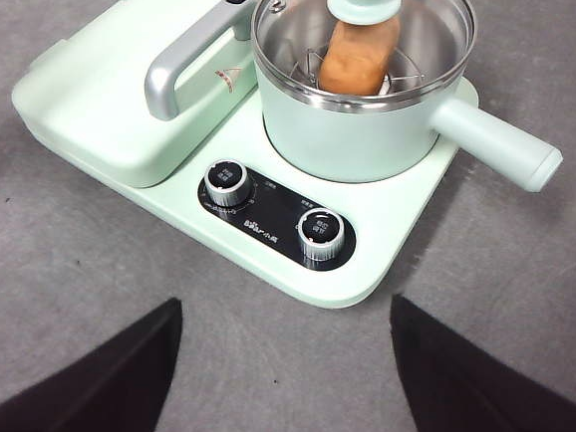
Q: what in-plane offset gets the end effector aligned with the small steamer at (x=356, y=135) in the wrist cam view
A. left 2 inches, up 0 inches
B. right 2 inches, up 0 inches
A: B
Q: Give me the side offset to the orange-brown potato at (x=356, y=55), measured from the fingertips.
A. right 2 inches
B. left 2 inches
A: A
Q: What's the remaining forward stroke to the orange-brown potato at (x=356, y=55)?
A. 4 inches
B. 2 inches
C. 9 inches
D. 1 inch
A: C
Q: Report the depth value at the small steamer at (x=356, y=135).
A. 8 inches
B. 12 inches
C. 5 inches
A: B
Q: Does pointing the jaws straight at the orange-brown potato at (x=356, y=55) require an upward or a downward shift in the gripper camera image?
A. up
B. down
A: A
